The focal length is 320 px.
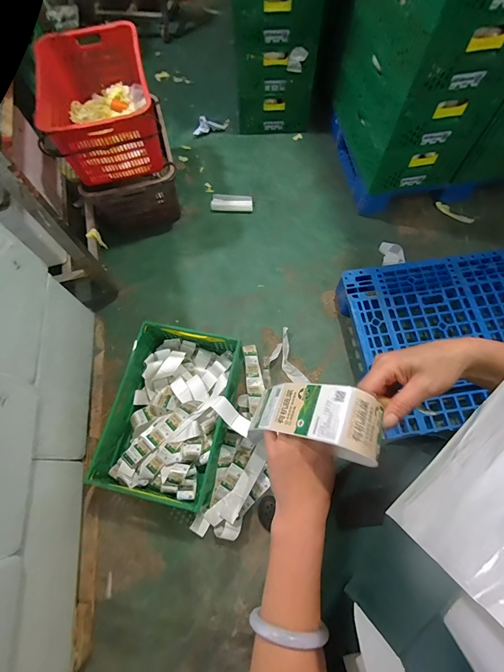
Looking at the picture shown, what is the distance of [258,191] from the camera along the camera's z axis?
1714mm

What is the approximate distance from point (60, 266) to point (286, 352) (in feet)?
3.32

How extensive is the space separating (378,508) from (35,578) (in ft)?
3.39

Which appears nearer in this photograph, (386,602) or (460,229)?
(386,602)

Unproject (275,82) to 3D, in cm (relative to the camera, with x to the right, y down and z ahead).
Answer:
(12.3, -131.4, 167.0)

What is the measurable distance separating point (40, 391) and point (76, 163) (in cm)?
92.0

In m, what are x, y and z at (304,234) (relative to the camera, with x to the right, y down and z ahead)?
(0.261, -0.503, 1.590)

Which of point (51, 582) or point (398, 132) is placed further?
point (398, 132)

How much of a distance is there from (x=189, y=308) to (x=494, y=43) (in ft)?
4.53

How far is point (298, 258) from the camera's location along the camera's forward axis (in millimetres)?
1567

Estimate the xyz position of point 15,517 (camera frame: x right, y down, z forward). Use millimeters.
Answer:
(-570, 436, 776)

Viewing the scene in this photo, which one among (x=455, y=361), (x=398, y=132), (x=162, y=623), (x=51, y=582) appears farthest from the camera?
(x=398, y=132)

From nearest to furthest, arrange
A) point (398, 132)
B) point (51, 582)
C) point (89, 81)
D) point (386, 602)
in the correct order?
1. point (386, 602)
2. point (51, 582)
3. point (398, 132)
4. point (89, 81)

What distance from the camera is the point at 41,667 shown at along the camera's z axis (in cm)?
82.1

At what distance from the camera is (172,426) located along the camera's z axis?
1265 mm

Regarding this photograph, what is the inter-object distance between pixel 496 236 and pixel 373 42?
1.08m

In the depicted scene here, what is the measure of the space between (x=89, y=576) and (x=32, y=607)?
253 mm

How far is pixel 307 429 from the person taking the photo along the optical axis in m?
0.33

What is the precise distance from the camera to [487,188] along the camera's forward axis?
1517mm

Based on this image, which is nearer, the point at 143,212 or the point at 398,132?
the point at 398,132

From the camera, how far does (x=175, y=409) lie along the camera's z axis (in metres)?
1.28

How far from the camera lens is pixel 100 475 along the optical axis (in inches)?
43.09

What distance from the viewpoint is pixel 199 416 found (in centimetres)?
124.1
